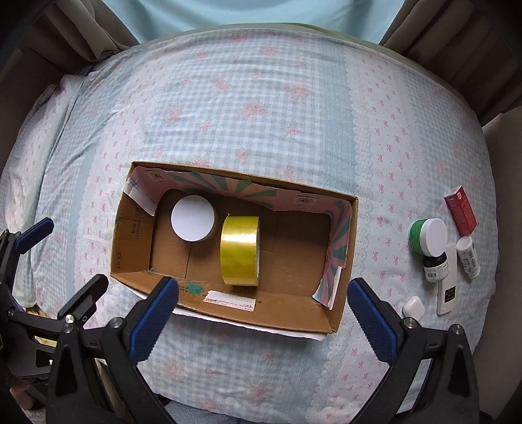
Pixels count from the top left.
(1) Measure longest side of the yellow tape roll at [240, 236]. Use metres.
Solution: About 0.09 meters.
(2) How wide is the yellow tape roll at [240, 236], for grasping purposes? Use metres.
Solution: About 0.05 meters.
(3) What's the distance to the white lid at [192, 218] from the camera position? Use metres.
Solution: About 0.29 meters.
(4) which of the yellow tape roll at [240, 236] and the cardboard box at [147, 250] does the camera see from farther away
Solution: The cardboard box.
